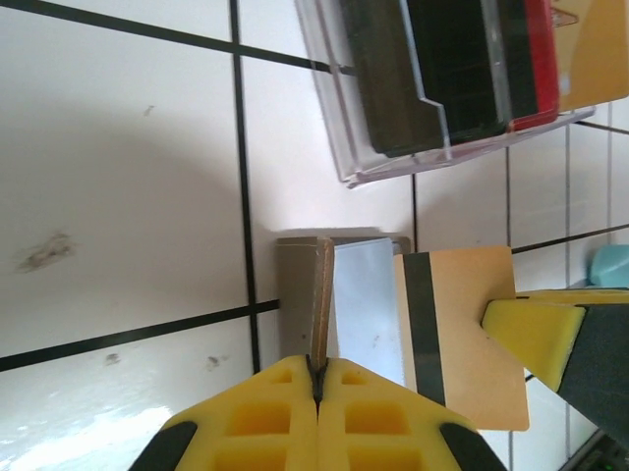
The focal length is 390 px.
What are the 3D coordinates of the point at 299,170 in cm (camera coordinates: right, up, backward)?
(-0.6, 2.9, -16.4)

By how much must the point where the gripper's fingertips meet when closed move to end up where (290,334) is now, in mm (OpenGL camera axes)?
(-10, -5, -63)

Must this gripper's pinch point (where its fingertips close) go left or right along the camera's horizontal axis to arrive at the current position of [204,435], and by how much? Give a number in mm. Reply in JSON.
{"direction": "left", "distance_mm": 18}

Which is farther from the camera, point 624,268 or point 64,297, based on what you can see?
point 624,268

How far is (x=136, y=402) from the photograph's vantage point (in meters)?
0.129

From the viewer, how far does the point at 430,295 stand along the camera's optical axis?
0.185 meters

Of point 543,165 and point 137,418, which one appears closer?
point 137,418

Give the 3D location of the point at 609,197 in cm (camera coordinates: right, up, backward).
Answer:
(29.9, 4.0, -38.7)

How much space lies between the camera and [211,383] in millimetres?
144

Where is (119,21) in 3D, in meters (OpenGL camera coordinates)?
(-0.061, 0.069, -0.122)

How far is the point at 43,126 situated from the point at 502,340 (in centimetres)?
18.7

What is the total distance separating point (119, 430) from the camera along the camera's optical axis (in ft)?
0.413

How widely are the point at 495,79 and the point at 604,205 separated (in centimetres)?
32.1

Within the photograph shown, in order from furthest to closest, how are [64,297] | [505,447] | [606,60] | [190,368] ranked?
[505,447], [606,60], [190,368], [64,297]

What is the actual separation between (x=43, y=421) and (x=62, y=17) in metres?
0.119

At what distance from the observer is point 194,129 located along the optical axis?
0.137m

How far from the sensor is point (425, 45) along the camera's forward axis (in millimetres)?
148

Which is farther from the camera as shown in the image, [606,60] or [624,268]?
[624,268]

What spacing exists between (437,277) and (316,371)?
0.381 ft

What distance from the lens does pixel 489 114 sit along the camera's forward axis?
150 millimetres

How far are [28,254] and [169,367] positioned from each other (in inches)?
2.24

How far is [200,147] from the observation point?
0.139m

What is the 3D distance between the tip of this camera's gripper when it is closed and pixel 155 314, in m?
0.067

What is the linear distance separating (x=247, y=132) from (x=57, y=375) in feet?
0.336

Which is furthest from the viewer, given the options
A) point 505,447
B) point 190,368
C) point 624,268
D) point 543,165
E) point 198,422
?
point 624,268

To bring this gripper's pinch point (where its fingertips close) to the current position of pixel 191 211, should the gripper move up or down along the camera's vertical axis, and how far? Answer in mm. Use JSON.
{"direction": "up", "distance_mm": 44}

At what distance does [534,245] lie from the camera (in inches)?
11.54
